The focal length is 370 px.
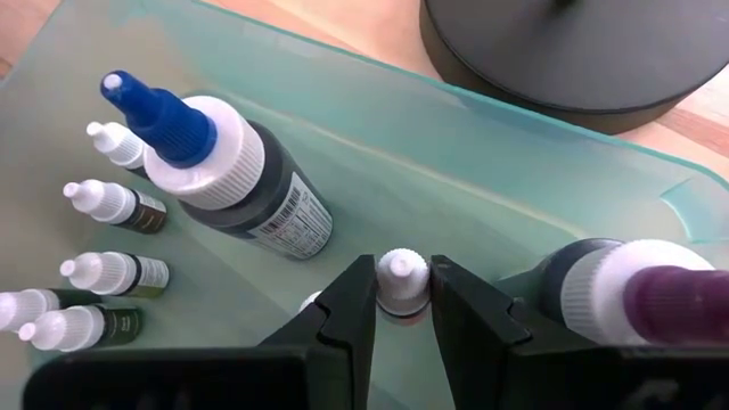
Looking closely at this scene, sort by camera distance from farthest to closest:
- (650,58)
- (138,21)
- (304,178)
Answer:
(138,21) > (650,58) > (304,178)

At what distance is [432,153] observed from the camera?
185 millimetres

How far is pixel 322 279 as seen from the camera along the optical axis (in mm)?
174

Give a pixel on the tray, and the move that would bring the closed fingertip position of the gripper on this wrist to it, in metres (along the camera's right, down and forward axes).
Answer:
[477, 171], offset (0.041, -0.036, 0.071)

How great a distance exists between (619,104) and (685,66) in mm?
33

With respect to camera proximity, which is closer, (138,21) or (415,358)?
(415,358)

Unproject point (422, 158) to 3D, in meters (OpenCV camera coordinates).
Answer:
(0.025, -0.024, 0.185)

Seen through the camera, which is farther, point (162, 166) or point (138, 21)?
point (138, 21)

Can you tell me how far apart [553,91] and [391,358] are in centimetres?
13.5

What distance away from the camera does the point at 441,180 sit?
7.13 inches

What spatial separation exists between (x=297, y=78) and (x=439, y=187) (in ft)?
0.324

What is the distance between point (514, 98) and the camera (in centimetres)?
16.4

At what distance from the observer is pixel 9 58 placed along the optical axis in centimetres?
23.1

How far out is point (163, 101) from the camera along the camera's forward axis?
75mm

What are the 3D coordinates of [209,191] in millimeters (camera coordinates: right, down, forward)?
(-40, -4, 90)

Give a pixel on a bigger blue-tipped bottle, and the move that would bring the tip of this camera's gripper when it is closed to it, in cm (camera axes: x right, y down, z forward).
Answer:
(216, 160), offset (-4.7, -3.0, -2.0)

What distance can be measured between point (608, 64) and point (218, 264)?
201 mm

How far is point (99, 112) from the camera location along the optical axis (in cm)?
21.3

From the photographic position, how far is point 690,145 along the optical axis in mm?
173
